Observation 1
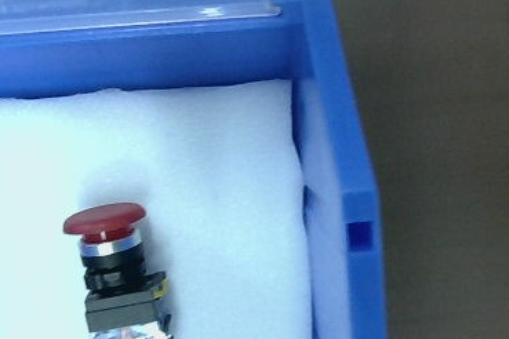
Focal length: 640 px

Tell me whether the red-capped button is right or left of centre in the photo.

left

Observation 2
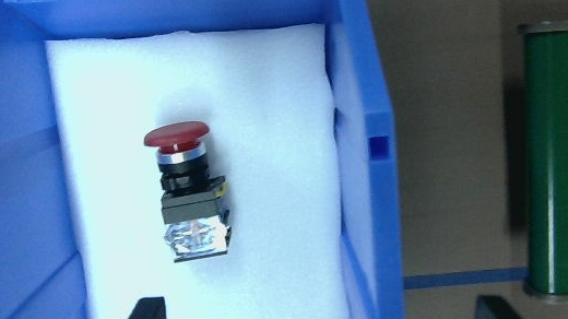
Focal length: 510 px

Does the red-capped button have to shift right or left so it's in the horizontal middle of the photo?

right

